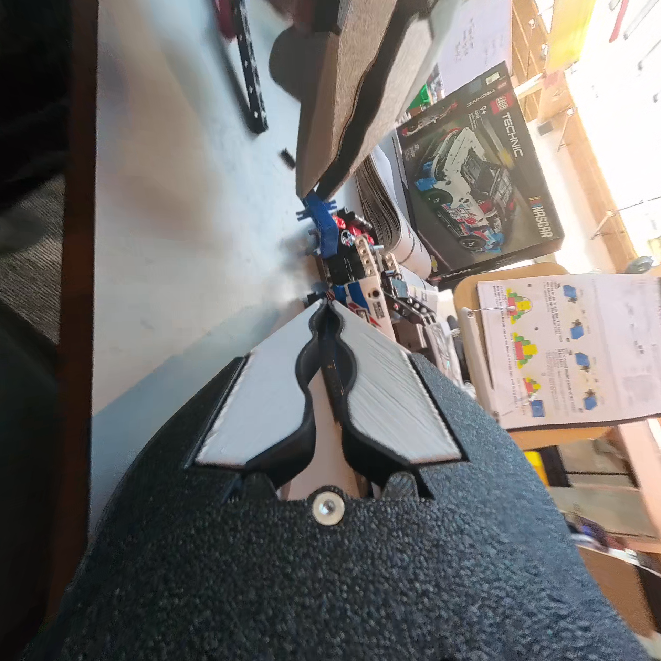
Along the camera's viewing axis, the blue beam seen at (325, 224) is 16.9 centimetres out.
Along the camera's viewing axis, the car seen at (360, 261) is 22.8 centimetres out.
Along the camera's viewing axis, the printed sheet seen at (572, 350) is 52.9 centimetres out.
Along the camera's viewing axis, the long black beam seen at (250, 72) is 18.5 centimetres out.
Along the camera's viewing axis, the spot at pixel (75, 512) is 8.2 centimetres out.
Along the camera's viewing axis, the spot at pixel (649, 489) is 482.2 centimetres out.
